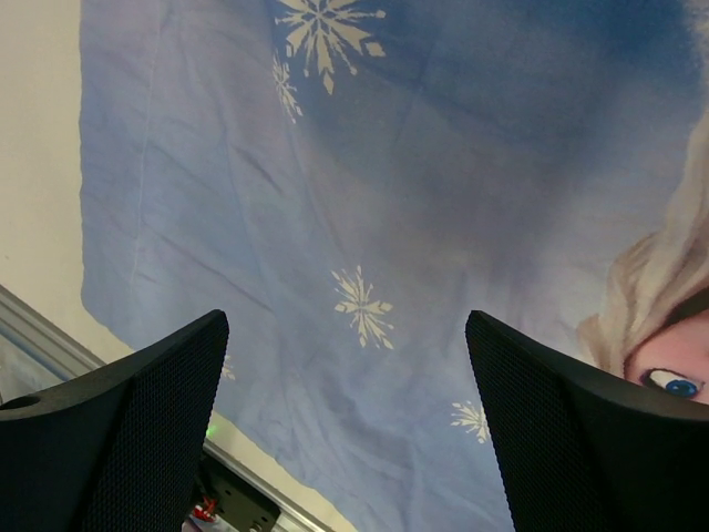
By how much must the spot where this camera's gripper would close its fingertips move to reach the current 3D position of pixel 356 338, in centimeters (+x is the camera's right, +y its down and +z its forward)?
(0.4, 1.9, 8.5)

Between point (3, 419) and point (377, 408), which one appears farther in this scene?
point (377, 408)

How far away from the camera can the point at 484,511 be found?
25.0 cm

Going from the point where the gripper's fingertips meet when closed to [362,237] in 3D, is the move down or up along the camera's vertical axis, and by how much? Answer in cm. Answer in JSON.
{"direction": "up", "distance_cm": 3.3}

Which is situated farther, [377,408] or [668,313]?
[377,408]

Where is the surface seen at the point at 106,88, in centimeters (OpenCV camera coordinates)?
(-13.9, -10.1, 24.1)

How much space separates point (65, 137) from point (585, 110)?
0.974ft

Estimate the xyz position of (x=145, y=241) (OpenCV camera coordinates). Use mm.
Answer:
(-140, -18, 289)

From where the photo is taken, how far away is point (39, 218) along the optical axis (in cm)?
33.6

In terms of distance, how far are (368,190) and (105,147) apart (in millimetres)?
177

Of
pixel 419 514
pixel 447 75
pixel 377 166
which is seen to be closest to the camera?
pixel 447 75

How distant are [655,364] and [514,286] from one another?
6.4 cm

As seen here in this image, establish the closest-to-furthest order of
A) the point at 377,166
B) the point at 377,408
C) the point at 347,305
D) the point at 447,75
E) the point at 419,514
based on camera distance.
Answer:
the point at 447,75, the point at 377,166, the point at 347,305, the point at 377,408, the point at 419,514

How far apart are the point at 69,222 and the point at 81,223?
0.049 feet

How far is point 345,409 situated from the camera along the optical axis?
263mm

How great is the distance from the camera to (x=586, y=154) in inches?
5.90

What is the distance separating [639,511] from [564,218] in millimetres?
117

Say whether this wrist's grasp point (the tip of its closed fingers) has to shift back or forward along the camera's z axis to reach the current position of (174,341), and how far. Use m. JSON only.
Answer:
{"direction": "back", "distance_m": 0.037}

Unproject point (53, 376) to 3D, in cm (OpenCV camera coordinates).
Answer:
(-32.0, 11.4, 45.6)

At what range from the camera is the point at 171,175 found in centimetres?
24.9

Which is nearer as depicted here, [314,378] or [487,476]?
[487,476]

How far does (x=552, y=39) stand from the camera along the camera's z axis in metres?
0.139

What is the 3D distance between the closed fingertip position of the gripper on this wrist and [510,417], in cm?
6.1

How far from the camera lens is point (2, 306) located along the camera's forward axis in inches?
17.23

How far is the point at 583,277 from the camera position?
0.170m

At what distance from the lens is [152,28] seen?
8.23 inches

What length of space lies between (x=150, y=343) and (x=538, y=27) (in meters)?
0.335
